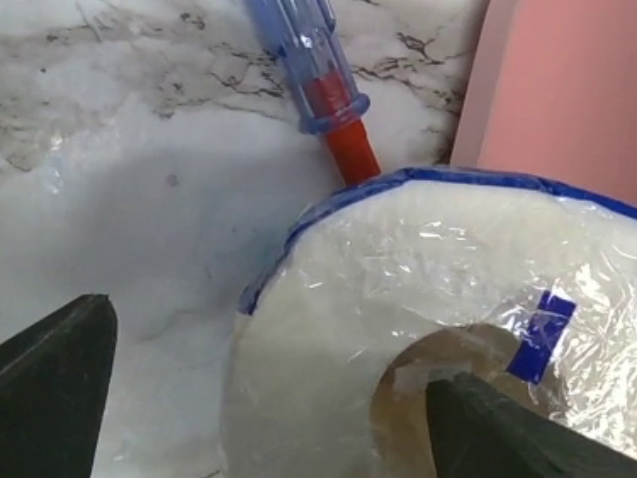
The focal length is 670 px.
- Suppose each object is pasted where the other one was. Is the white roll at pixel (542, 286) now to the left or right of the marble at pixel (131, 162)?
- Left.
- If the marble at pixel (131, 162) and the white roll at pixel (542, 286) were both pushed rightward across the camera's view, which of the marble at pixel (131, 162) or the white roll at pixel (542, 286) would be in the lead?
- The white roll.
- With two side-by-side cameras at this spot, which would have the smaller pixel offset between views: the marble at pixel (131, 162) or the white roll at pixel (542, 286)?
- The marble.
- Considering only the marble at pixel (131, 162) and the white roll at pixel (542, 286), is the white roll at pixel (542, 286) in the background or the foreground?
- The foreground.
